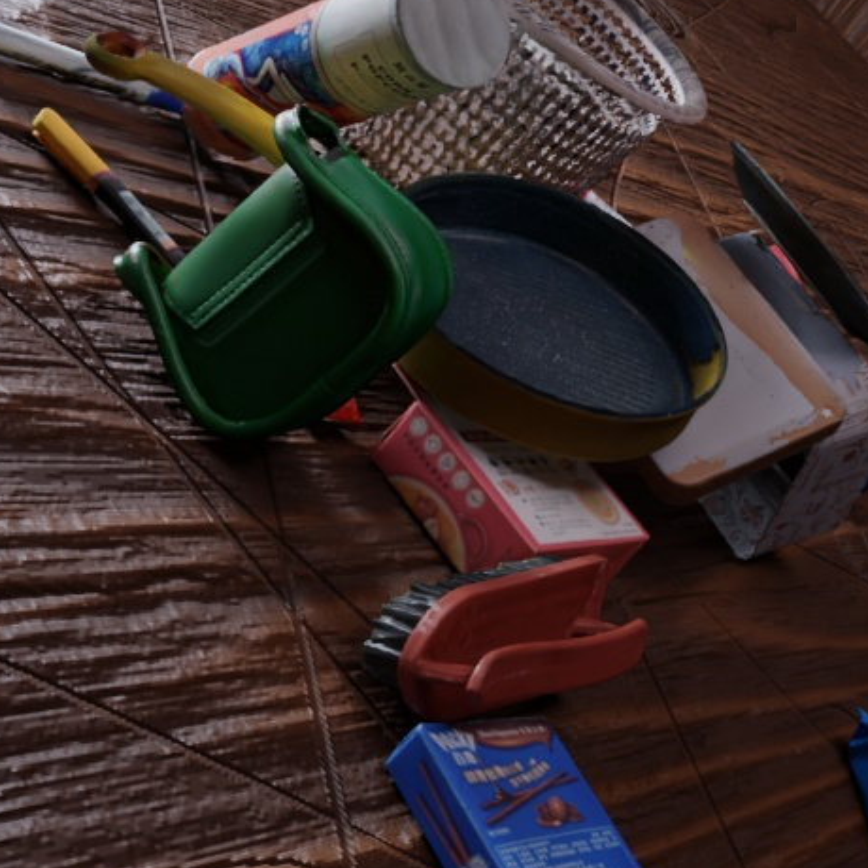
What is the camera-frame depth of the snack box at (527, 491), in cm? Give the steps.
Edges: (376, 444), (625, 564)
Physical span parallel to the image plane ≈ 14.3 cm
Span in pixels = √((625 - 376)² + (564 - 444)²) = 276 px
Focal length ≈ 1730 px
Depth = focal length · physical span / span in pixels = 1730 · 14.3 / 276 = 89.6 cm
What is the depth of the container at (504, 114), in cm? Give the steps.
Edges: (375, 126), (609, 126)
Physical span parallel to the image plane ≈ 16.4 cm
Span in pixels = 609 - 375 = 234 px
Depth = focal length · physical span / span in pixels = 1730 · 16.4 / 234 = 121.2 cm
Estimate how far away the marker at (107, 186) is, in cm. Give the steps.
Edges: (36, 114), (180, 261)
Physical span parallel to the image plane ≈ 10.3 cm
Span in pixels = √((180 - 36)² + (261 - 114)²) = 206 px
Depth = focal length · physical span / span in pixels = 1730 · 10.3 / 206 = 86.5 cm
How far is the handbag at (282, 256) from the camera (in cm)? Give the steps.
Edges: (181, 404), (413, 204)
Physical span parallel to the image plane ≈ 13.9 cm
Span in pixels = √((413 - 181)² + (404 - 204)²) = 306 px
Depth = focal length · physical span / span in pixels = 1730 · 13.9 / 306 = 78.6 cm
